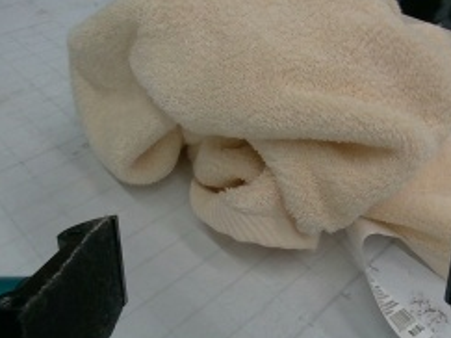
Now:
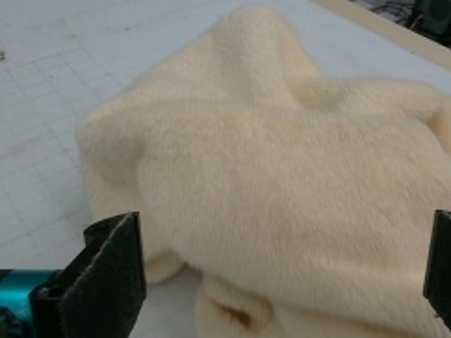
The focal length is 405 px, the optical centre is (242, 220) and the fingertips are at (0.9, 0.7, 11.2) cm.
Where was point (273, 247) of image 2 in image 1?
[258, 84]
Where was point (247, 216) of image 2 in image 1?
[234, 62]
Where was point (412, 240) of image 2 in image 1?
[375, 77]
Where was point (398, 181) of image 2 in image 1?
[358, 26]
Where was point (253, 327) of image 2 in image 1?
[246, 182]
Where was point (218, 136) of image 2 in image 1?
[202, 5]
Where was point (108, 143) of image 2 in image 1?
[102, 34]
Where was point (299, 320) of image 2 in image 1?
[286, 154]
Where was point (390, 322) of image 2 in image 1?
[364, 135]
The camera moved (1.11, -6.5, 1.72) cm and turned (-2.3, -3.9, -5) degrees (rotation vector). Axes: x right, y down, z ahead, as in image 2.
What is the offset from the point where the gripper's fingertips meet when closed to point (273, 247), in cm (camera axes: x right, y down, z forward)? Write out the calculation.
In image 1: (258, 84)
Lens distortion: small
Corrected for the turn = (258, 84) rotated by (2.3, 3.9, 5) degrees = (299, 68)
Parallax in y = 68 - 247 = -179 px
Pixels from centre = 68 - 220 = -152 px
Depth = (focal length · move down - pixels from centre · move ahead) / parallax = (405 · (-6.5) - (-152) · 1.72) / (-179) = (-2632.5 - (-261.44)) / (-179) = -2371.06 / (-179) = 13.2 cm
Right of the camera = (x - centre x) · depth / focal length = (273 - 242) · 13.2 / 405 = 1.0 cm
Down from the camera = (y - centre y) · depth / focal length = (247 - 220) · 13.2 / 405 = 0.9 cm
Offset = (right, down, depth) - fingertips = (1.0, 0.9, 13.2) - (0.9, 0.7, 11.2) = (0.1, 0.2, 2.0) cm
Between the fingers? no
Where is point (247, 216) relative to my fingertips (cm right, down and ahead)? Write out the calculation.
In image 1: (234, 62)
Lens distortion: small
Corrected for the turn = (234, 62) rotated by (2.3, 3.9, 5) degrees = (276, 44)
Parallax in y = 44 - 216 = -172 px
Pixels from centre = 44 - 220 = -176 px
Depth = (focal length · move down - pixels from centre · move ahead) / parallax = (405 · (-6.5) - (-176) · 1.72) / (-172) = (-2632.5 - (-302.72)) / (-172) = -2329.78 / (-172) = 13.5 cm
Right of the camera = (x - centre x) · depth / focal length = (247 - 242) · 13.5 / 405 = 0.2 cm
Down from the camera = (y - centre y) · depth / focal length = (216 - 220) · 13.5 / 405 = -0.1 cm
Offset = (right, down, depth) - fingertips = (0.2, -0.1, 13.5) - (0.9, 0.7, 11.2) = (-0.7, -0.8, 2.3) cm
Between the fingers? no
